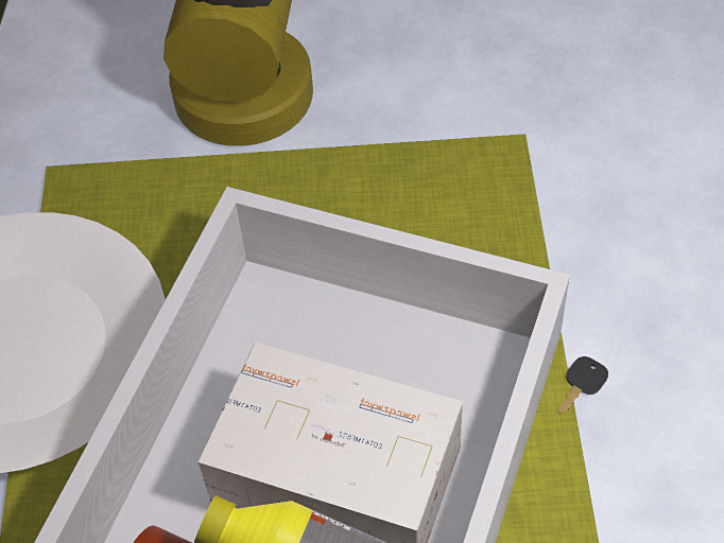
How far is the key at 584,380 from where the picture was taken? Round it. Approx. 90 centimetres.
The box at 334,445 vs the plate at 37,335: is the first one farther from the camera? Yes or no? No.
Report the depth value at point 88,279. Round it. Approx. 97 centimetres.
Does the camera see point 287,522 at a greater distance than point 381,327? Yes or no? No.
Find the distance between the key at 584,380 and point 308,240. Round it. Approx. 23 centimetres.
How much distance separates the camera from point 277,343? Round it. Approx. 93 centimetres.
